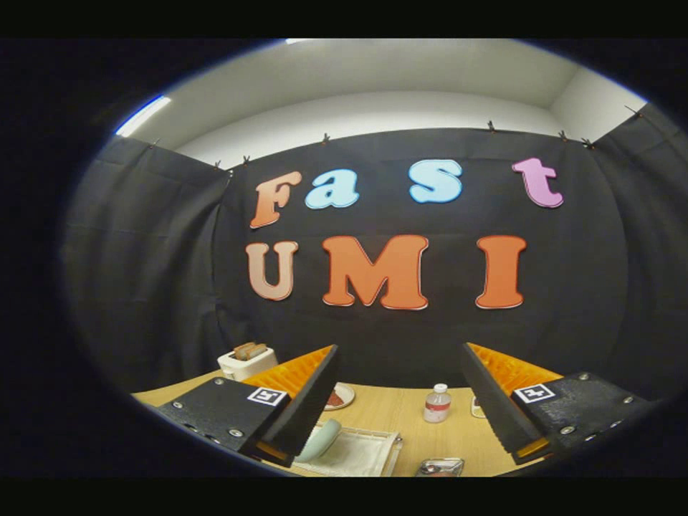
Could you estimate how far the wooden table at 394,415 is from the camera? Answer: The wooden table at 394,415 has a depth from the camera of 46.8 cm.
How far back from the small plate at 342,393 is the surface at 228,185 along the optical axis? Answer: Relative to the small plate at 342,393, the surface at 228,185 is further back by 45.1 cm.
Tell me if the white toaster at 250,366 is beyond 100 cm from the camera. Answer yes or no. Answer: No
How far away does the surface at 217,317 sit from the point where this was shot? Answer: The picture puts the surface at 217,317 at a depth of 97.5 cm.
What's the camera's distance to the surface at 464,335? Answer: The picture puts the surface at 464,335 at a depth of 58.5 cm.
